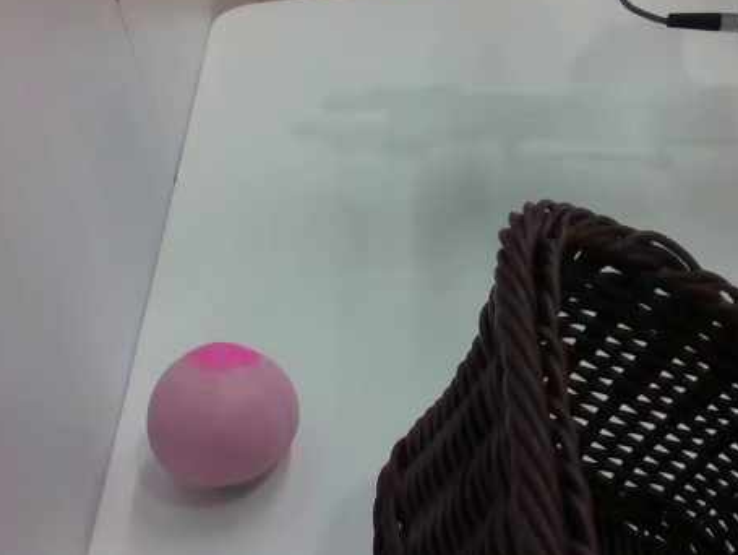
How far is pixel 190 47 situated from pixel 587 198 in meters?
0.281

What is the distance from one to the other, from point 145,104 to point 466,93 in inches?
7.97

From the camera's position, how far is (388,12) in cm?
71.3

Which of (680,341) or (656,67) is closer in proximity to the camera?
(680,341)

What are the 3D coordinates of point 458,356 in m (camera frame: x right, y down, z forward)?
(0.042, 0.038, 0.471)

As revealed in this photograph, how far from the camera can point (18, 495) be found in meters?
0.352

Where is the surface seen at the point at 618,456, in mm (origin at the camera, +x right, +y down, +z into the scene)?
(92, 66, 368)

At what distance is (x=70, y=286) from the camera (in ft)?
1.370

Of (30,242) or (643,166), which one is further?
(643,166)

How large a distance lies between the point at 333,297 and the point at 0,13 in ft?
0.692

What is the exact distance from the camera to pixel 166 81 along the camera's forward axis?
0.591 metres

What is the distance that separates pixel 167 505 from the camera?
0.424m

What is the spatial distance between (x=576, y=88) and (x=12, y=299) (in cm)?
38.4

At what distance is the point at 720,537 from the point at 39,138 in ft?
0.993

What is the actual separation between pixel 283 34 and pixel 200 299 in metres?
0.265

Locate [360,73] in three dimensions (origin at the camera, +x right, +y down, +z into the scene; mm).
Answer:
(-6, -134, 660)

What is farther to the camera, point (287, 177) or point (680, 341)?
point (287, 177)

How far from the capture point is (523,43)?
0.662 m

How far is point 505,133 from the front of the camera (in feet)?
1.944

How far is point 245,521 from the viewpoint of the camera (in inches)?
16.31

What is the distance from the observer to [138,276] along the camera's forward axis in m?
0.509
